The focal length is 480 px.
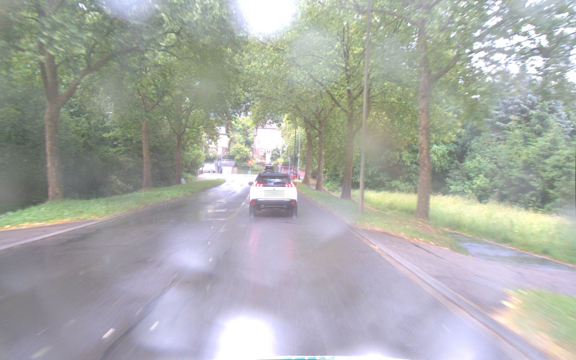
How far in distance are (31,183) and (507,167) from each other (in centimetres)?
3605

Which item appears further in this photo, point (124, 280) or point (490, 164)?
point (490, 164)

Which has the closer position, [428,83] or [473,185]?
[428,83]

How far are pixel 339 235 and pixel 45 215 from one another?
350 inches

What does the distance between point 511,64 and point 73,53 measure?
15.8 meters

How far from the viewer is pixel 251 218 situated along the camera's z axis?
1639cm

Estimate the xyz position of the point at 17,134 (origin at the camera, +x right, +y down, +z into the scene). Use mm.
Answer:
(-14124, -2095, 24828)

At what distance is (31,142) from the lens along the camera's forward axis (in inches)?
1043

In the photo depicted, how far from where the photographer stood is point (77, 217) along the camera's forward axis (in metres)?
15.1

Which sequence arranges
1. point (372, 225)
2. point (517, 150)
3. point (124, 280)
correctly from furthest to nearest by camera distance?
point (517, 150) → point (372, 225) → point (124, 280)

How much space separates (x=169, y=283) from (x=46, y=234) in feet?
21.4

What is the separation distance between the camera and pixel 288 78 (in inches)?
1260

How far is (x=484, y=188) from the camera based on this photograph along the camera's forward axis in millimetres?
45815

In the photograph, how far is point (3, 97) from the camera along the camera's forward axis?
23560mm

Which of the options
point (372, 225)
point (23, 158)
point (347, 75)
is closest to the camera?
point (372, 225)

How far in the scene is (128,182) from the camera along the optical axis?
172ft

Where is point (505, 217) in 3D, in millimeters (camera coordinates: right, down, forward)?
(11410, 2048, 26044)

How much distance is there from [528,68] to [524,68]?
6.6 inches

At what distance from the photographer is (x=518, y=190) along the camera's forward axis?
4017 cm

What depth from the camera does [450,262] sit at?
9.41 meters

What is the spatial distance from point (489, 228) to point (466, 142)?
1538 inches

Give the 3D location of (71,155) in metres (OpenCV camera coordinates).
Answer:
(-13.79, -1.29, 30.15)

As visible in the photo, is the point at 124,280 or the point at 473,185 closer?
the point at 124,280
